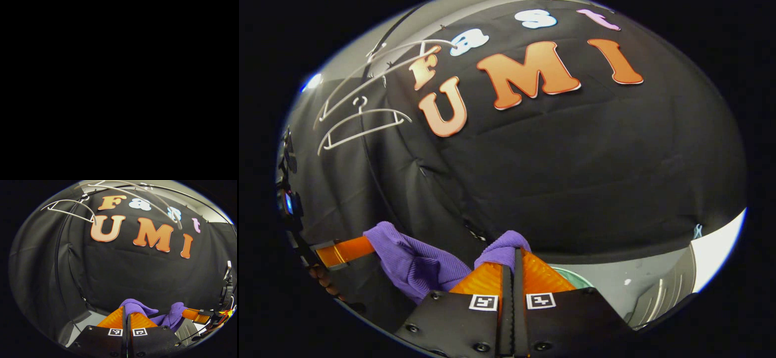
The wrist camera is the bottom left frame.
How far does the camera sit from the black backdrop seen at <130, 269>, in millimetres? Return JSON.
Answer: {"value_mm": 719}
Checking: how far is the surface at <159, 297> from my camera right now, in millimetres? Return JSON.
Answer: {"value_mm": 717}
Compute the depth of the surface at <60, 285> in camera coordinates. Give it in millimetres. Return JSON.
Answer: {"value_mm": 612}
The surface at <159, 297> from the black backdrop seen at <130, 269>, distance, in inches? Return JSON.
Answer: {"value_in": 18.2}
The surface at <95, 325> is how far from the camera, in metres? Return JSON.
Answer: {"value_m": 0.657}
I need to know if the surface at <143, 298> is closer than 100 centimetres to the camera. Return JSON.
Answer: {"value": true}
